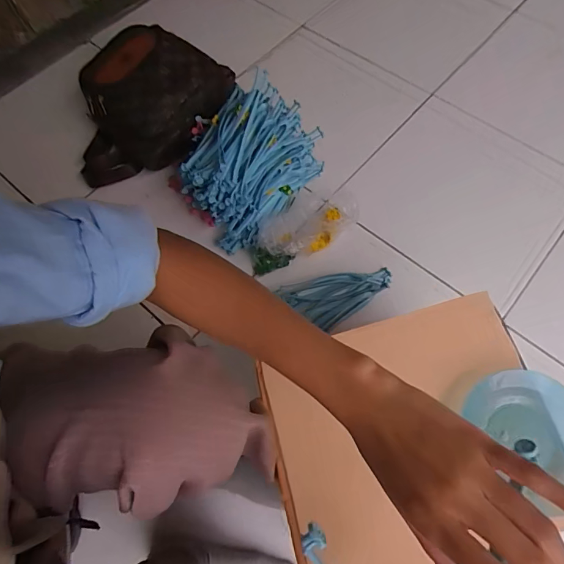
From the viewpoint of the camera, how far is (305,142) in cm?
73.5

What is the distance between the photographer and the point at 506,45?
3.576 ft

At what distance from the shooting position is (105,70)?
74.2 cm

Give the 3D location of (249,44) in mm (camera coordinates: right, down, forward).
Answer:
(-82, -607, 1031)

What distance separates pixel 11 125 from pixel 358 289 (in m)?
0.923

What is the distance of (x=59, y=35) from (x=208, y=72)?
42.7 cm

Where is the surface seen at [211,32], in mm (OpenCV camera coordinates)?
(-178, -631, 1016)

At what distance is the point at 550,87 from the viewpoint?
3.861 feet

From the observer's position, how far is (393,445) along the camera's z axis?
0.240 meters

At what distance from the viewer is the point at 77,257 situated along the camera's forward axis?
263 mm

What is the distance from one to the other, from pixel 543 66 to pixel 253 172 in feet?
3.197

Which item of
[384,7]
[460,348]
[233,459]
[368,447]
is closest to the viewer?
[368,447]

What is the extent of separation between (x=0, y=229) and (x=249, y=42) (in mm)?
1004

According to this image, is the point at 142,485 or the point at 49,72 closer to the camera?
the point at 142,485

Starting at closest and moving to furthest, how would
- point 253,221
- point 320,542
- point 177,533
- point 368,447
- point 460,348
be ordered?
1. point 320,542
2. point 368,447
3. point 460,348
4. point 177,533
5. point 253,221

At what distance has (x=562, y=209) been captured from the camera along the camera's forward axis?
82.2cm

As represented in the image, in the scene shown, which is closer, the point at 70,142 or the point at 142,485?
the point at 142,485

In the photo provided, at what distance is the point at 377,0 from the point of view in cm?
108.6

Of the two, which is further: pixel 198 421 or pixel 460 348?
pixel 460 348

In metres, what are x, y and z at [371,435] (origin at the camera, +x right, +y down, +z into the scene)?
(0.056, 0.095, 0.250)

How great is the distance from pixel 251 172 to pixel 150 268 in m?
0.468

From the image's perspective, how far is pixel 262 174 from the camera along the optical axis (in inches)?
28.60

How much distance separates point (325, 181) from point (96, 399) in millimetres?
1038
